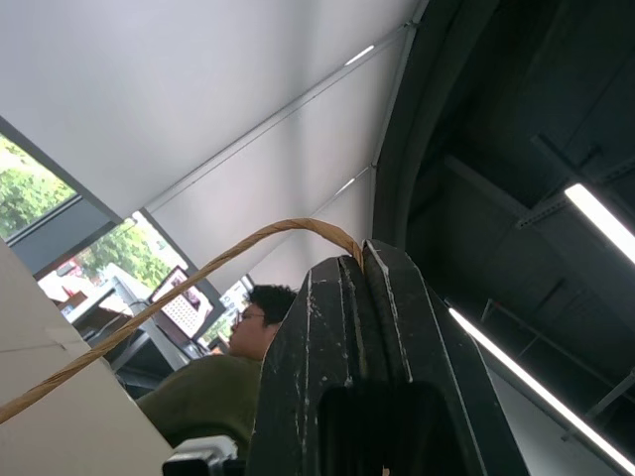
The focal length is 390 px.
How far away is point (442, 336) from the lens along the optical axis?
0.064 meters

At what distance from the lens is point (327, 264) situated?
87mm

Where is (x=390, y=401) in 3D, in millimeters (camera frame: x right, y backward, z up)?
(12, -61, -25)

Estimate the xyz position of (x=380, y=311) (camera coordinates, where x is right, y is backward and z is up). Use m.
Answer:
(0.012, -0.071, -0.013)

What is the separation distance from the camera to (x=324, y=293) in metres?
0.075

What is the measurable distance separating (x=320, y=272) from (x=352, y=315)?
0.56 inches

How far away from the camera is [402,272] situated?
0.077 metres

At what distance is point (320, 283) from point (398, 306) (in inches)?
0.67

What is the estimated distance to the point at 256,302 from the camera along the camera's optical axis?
1.048 m

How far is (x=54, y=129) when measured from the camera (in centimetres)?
106.8

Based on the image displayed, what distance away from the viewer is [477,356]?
63 millimetres

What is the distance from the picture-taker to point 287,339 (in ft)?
0.220

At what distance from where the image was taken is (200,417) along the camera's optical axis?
33.92 inches

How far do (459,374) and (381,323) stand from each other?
0.050 feet

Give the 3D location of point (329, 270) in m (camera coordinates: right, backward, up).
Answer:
(0.003, -0.083, -0.007)
